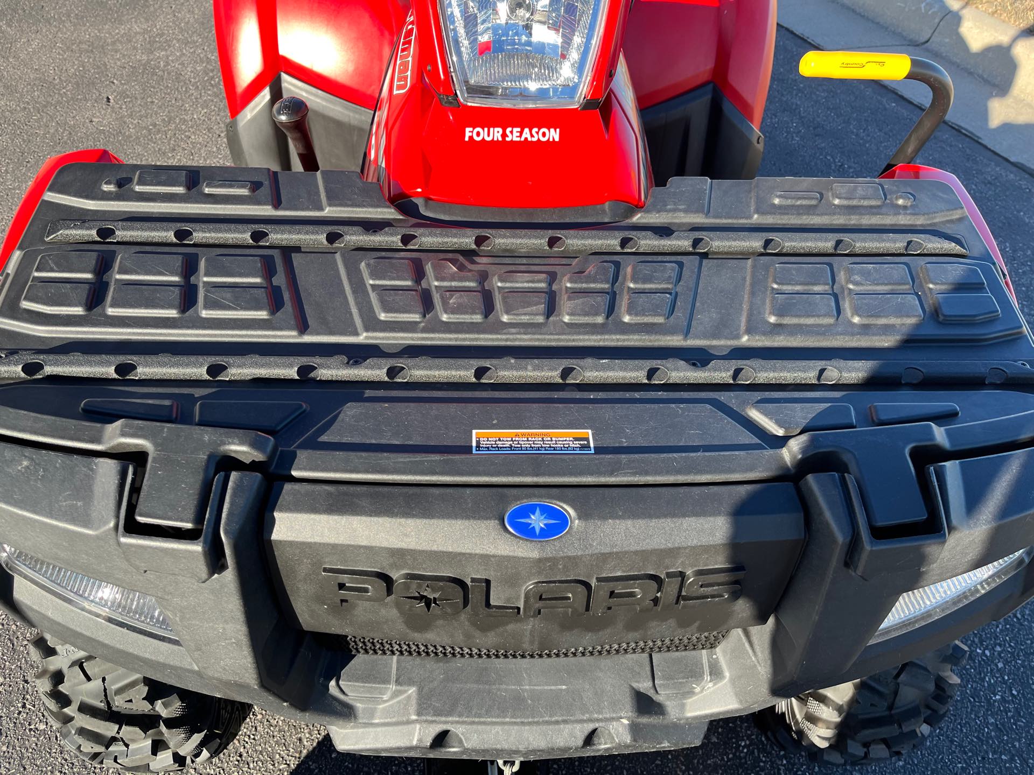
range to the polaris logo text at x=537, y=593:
1.02 meters
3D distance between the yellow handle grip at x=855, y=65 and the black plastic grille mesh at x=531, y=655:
0.78 meters
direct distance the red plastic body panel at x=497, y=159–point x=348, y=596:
0.51 meters
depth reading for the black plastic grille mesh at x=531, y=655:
1.13 meters
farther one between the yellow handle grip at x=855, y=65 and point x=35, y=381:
The yellow handle grip at x=855, y=65
